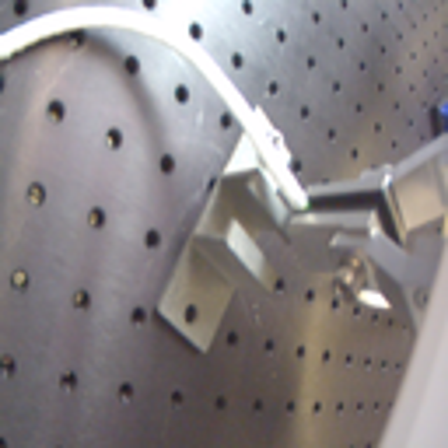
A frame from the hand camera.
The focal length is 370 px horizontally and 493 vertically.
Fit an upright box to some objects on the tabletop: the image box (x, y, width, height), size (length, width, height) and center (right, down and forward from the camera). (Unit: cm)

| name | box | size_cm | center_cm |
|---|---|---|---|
| metal bracket | [158, 136, 132, 218] | [7.4, 3.1, 3.0] | [0.6, 0.7, 16.2] |

